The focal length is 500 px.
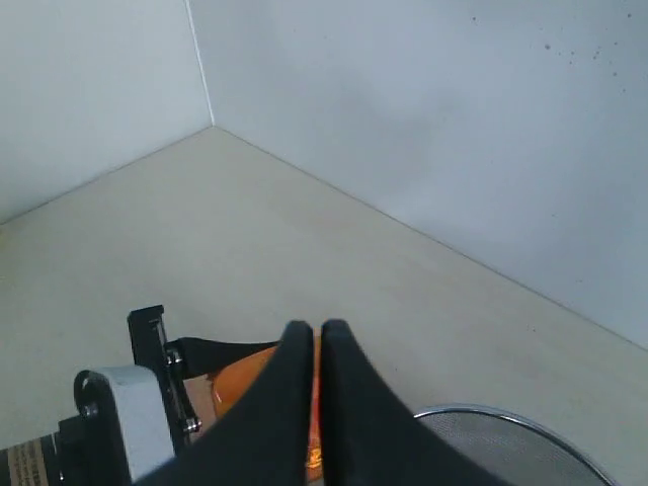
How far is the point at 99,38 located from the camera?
2.395 feet

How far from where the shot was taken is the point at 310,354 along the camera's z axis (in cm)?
9.7

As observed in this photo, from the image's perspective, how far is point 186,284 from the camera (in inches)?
25.25

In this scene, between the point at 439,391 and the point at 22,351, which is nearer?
the point at 439,391

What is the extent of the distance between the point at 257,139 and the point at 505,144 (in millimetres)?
454

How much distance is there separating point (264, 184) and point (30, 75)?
0.358 m

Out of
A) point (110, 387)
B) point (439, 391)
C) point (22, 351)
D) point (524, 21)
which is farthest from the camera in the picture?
point (22, 351)

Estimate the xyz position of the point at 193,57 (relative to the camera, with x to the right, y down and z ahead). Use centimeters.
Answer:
(-21.7, -27.8, 84.6)

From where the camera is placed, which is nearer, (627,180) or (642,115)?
(642,115)

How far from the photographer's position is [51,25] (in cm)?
68.0

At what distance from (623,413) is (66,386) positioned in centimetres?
56.0

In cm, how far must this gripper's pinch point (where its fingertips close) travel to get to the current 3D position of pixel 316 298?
49.4

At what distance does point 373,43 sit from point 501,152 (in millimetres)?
189

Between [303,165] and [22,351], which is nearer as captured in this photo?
[22,351]

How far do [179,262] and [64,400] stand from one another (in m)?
0.213

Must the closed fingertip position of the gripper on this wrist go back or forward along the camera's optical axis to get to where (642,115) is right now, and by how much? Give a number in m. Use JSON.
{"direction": "forward", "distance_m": 0.288}

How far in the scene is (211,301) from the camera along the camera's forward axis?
616 mm

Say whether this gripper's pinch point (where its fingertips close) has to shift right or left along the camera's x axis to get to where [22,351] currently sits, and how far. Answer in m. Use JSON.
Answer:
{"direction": "left", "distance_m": 0.340}

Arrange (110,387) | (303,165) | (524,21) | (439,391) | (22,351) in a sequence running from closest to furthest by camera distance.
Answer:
(110,387) < (524,21) < (439,391) < (22,351) < (303,165)

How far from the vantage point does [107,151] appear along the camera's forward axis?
2.694 ft

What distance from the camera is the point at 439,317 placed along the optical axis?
1.898 ft

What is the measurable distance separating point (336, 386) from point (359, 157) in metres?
0.617

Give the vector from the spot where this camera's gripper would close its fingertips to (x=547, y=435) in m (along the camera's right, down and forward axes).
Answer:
(0.171, 0.130, 0.262)

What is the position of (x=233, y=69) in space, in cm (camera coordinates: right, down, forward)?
(-14.1, -24.2, 79.3)

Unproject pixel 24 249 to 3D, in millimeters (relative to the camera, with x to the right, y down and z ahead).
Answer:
(-422, 39, 714)

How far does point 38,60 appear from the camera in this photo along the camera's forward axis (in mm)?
691

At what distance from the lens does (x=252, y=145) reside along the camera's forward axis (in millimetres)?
894
